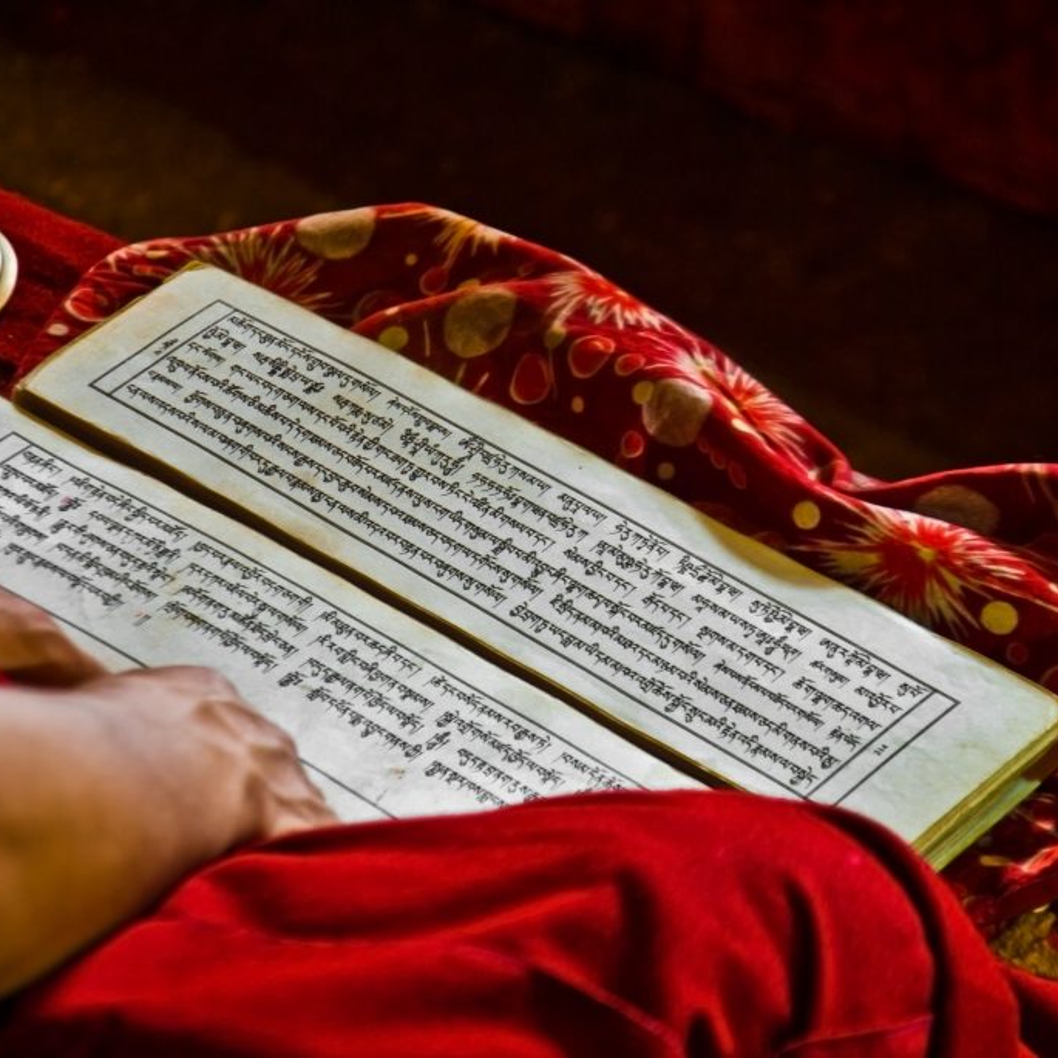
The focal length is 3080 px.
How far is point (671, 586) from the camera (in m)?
1.01
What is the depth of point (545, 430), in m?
1.07
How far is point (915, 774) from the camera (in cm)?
95.5
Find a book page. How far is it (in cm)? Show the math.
Pixel: (549, 553)
Endpoints: (82, 340), (1000, 776)
Span in the image = sqrt((1000 - 82)^2 + (776 - 340)^2) = 1016 px
True span ≈ 33.7 cm
Distance from the camera = focal length * true span / span in the image = 3080 * 33.7 / 1016 = 102.2 cm
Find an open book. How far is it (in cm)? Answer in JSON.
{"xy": [436, 583], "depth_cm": 100.8}
